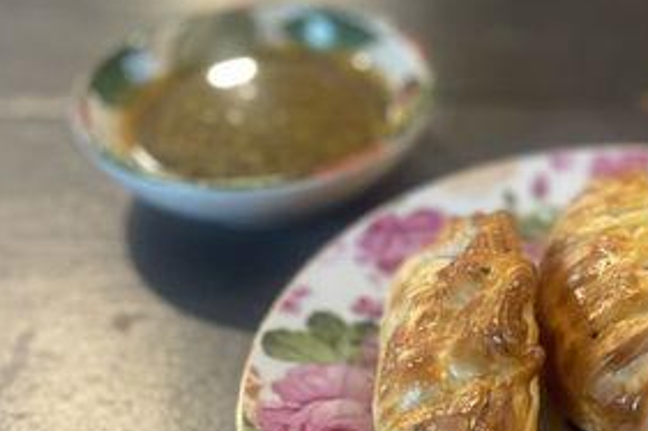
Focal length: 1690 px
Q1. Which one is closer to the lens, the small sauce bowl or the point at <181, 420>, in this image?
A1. The point at <181, 420>.

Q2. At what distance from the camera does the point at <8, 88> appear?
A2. ~565mm.

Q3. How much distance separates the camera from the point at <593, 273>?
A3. ~404mm.

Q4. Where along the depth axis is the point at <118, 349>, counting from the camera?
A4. ~465mm.

